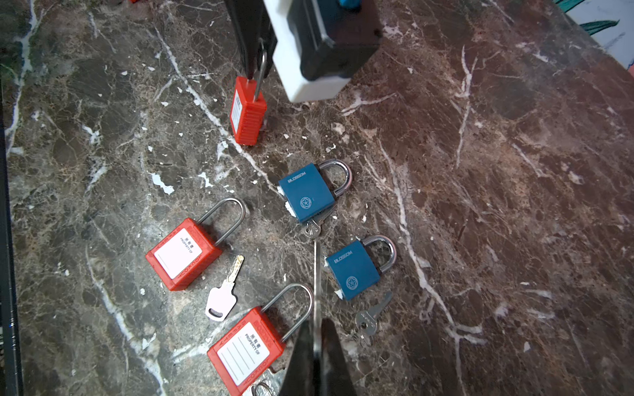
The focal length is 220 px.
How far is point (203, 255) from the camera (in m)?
0.188
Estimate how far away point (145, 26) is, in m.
0.290
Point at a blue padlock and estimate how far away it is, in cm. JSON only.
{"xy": [351, 263], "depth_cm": 19.4}
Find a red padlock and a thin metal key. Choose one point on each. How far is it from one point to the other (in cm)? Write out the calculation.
Red padlock: at (181, 256), depth ≈ 18.8 cm
Thin metal key: at (221, 300), depth ≈ 19.5 cm
Gap in the image plane ≈ 4.8 cm
Depth gap = 19.5 − 18.8 = 0.7 cm
Straight-line distance = √(gap in the image plane² + depth gap²) = √(4.8² + 0.7²) = 4.9 cm
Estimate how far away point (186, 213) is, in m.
0.219
